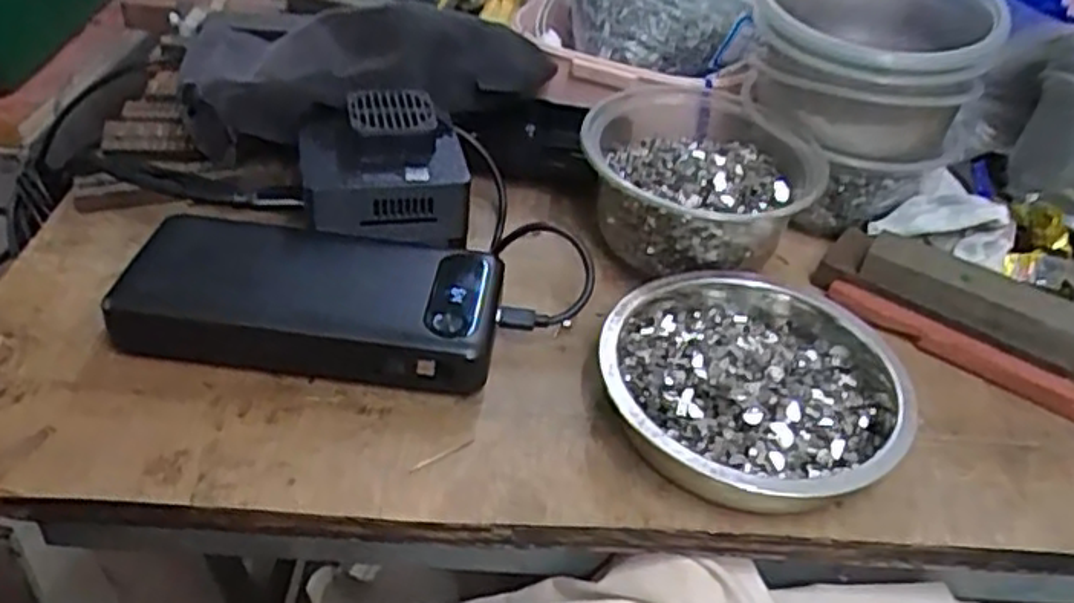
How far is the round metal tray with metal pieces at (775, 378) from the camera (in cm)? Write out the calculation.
Edges: (606, 391), (914, 391)
Physical size ≈ 12.8 cm
Size in pixels = 914 - 606 = 308 px
Focal length ≈ 870 px
Depth = focal length · physical size / size in pixels = 870 · 12.8 / 308 = 36.2 cm
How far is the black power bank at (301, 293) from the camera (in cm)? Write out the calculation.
Edges: (114, 283), (494, 331)
Physical size ≈ 16.6 cm
Size in pixels = √((494 - 114)² + (331 - 283)²) = 383 px
Depth = focal length · physical size / size in pixels = 870 · 16.6 / 383 = 37.7 cm
